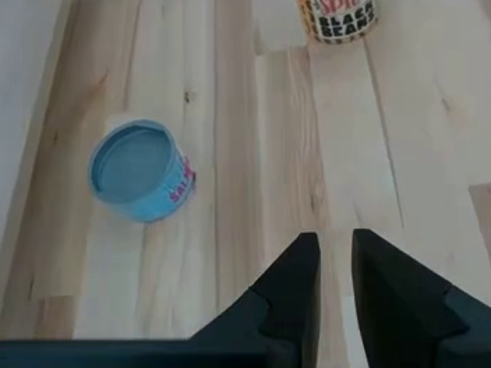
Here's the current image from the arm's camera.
Do you need to move left to be aligned with the small salmon can at (x=140, y=167)? yes
Robot, how far forward along the approach axis is the small salmon can at (x=140, y=167) from your fingertips? (Unit: mm) 200
